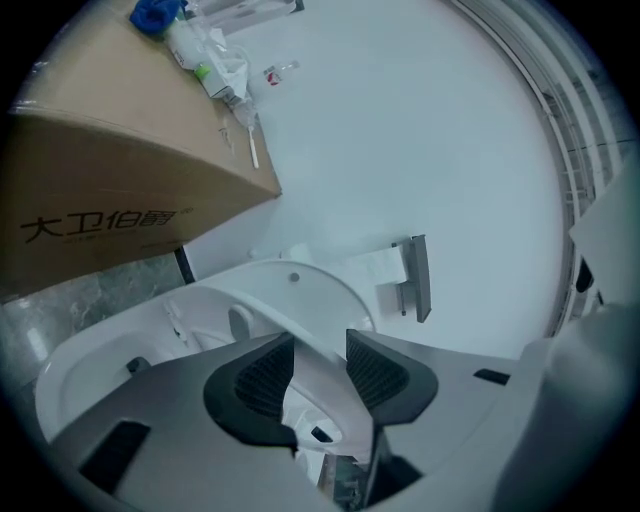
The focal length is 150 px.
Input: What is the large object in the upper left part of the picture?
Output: A cardboard box
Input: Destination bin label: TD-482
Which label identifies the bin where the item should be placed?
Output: The item should be placed in the bin labelled TD-482.
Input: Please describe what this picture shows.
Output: A gripper with two dark-padded jaws is seen over white bathroom-style fixtures, with a brown cardboard box and some plastic-wrapped items nearby.
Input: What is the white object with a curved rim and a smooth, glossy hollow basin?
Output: It appears to be a white bathroom fixture, such as a sink or a toilet.
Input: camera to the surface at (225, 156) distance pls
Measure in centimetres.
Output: 20.9
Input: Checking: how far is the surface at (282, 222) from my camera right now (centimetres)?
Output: 47.0
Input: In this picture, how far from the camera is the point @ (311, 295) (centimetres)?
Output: 22.0
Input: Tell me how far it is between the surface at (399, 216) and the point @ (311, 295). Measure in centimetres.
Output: 37.3
